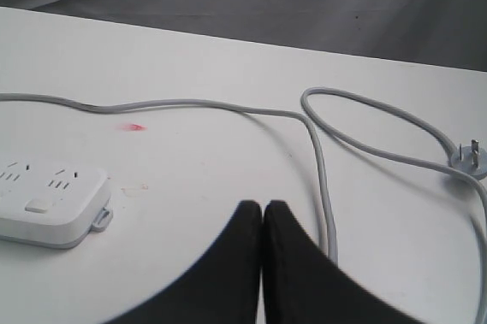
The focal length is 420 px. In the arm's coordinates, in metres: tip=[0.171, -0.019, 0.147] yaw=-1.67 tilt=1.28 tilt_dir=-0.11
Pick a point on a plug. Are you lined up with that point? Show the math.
Plug: at (474, 157)
Going straight down, the gripper lands: below the picture
Gap right in the picture ≈ 0.228 m
Gap up in the picture ≈ 0.245 m
Picture right, in the arm's axes = (cos(yaw), sin(yaw)) = (cos(-1.67), sin(-1.67)) = (-0.099, -0.995)
Picture up, in the arm's axes = (-sin(yaw), cos(yaw)) = (0.995, -0.099)
Move = gap right · picture right + gap up · picture up = 0.228 · (-0.099, -0.995) + 0.245 · (0.995, -0.099) = (0.221, -0.251) m
Target = tip + move = (0.171, -0.019) + (0.221, -0.251) = (0.392, -0.270) m
Distance to move = √(0.221² + (-0.251)²) = 0.334 m
Lined up (within 0.02 m)? 0.334 ≥ 0.02, so no
